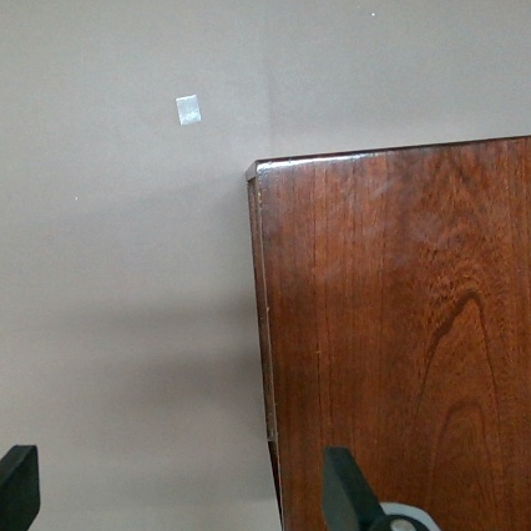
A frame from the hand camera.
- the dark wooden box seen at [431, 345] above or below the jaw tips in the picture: above
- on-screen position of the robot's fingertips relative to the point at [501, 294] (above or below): below
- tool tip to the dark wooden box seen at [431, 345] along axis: 21 cm
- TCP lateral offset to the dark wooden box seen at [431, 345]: right: 18 cm
